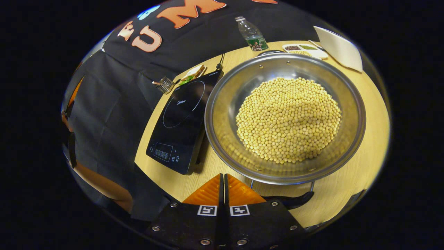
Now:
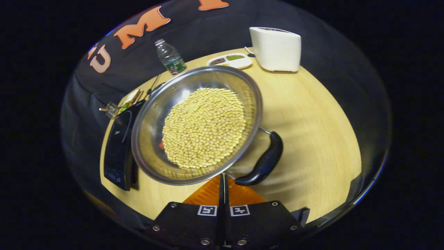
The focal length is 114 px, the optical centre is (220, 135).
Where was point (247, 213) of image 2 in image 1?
on the gripper
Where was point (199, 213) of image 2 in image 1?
on the gripper
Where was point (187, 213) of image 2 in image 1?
on the gripper
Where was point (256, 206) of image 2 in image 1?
on the gripper
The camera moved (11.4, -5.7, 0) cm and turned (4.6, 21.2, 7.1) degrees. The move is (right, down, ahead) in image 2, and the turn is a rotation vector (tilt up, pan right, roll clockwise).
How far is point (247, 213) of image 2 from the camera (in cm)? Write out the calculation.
Same point in image 1: it moves with the camera, so can't triangulate
Depth ≈ 5.5 cm
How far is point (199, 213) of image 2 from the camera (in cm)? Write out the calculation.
Same point in image 1: it moves with the camera, so can't triangulate
Depth ≈ 5.6 cm
